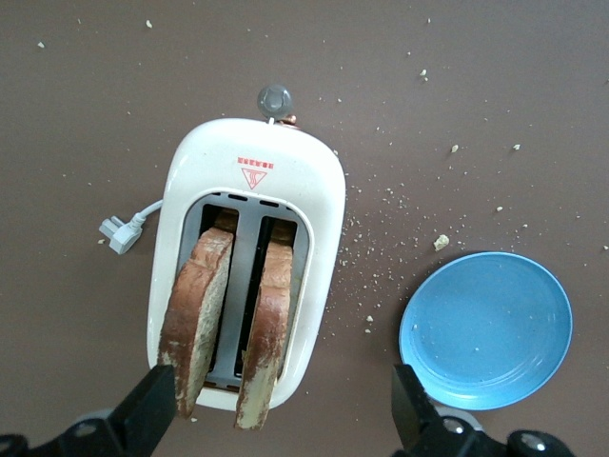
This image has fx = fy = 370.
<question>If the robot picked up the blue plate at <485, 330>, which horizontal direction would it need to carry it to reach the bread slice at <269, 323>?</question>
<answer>Left.</answer>
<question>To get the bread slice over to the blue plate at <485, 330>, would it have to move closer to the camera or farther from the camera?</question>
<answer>Farther.</answer>
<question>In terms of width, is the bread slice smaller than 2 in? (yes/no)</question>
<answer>Yes.</answer>
